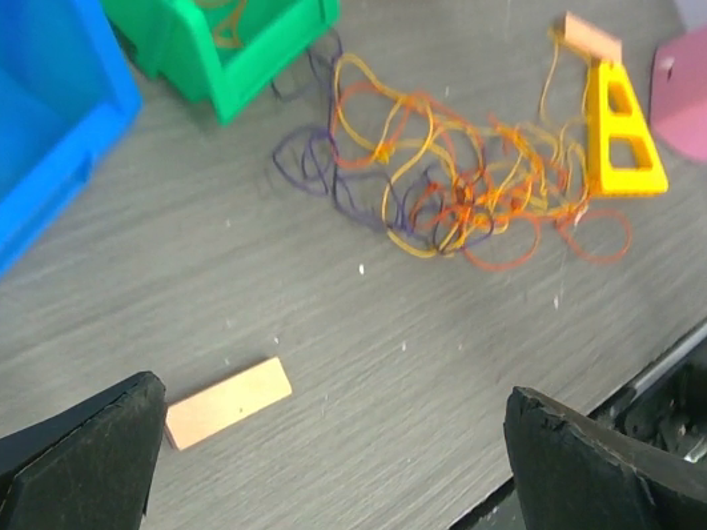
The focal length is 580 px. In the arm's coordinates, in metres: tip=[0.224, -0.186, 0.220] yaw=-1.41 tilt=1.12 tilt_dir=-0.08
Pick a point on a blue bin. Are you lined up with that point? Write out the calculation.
Blue bin: pixel (36, 52)
Going straight down, the gripper lands at: (177, 415)
Offset right in the picture ≈ -0.086 m
Offset up in the picture ≈ 0.169 m
Picture right, in the arm's axes = (cos(yaw), sin(yaw)) = (cos(-1.41), sin(-1.41)) = (0.160, -0.987)
Picture up, in the arm's axes = (-sin(yaw), cos(yaw)) = (0.987, 0.160)
Move = offset right * picture right + offset up * picture up = -0.086 * (0.160, -0.987) + 0.169 * (0.987, 0.160) = (0.153, 0.112) m
Goal = tip + move = (0.224, -0.186) + (0.153, 0.112) = (0.377, -0.074) m
Distance to move = sqrt(0.153^2 + 0.112^2) = 0.190 m
Lined up (within 0.02 m)? 0.190 >= 0.02, so no
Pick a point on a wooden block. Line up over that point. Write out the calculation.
Wooden block: pixel (248, 392)
Going straight down, the gripper lands at: (177, 415)
Offset right in the picture ≈ 0.038 m
Offset up in the picture ≈ 0.013 m
Picture right, in the arm's axes = (cos(yaw), sin(yaw)) = (cos(-1.41), sin(-1.41)) = (0.160, -0.987)
Picture up, in the arm's axes = (-sin(yaw), cos(yaw)) = (0.987, 0.160)
Move = offset right * picture right + offset up * picture up = 0.038 * (0.160, -0.987) + 0.013 * (0.987, 0.160) = (0.019, -0.035) m
Goal = tip + move = (0.224, -0.186) + (0.019, -0.035) = (0.243, -0.221) m
Distance to move = sqrt(0.019^2 + (-0.035)^2) = 0.040 m
Lined up before moving (within 0.02 m)? 0.040 >= 0.02, so no
